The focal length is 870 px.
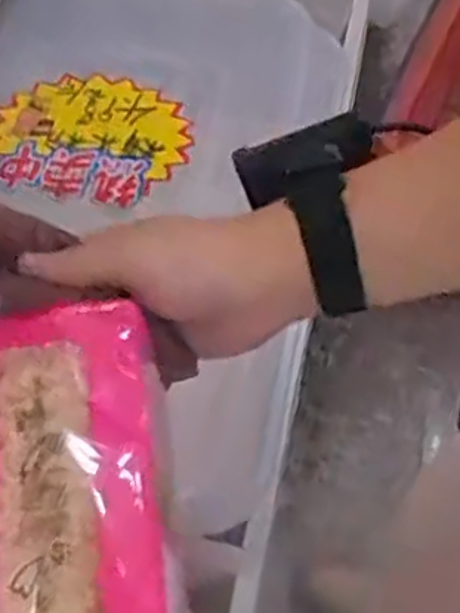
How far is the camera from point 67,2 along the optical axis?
0.763 m

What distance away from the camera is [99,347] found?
368 millimetres

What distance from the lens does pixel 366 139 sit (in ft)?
1.401

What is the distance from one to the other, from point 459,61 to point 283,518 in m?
1.261

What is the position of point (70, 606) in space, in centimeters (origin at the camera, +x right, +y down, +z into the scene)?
(-6.1, 11.2, 34.7)

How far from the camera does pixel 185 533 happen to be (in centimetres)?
35.9

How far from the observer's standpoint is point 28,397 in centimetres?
37.3

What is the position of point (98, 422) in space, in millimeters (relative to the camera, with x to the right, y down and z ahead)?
(-54, 47, 366)

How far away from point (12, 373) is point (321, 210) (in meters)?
0.155

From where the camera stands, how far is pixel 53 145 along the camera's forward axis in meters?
0.650

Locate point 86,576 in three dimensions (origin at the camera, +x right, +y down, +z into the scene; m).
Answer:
(-0.056, 0.102, 0.350)

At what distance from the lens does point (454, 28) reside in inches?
60.76

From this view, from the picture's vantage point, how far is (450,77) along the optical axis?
1.628m

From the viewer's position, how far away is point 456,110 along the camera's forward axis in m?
1.668
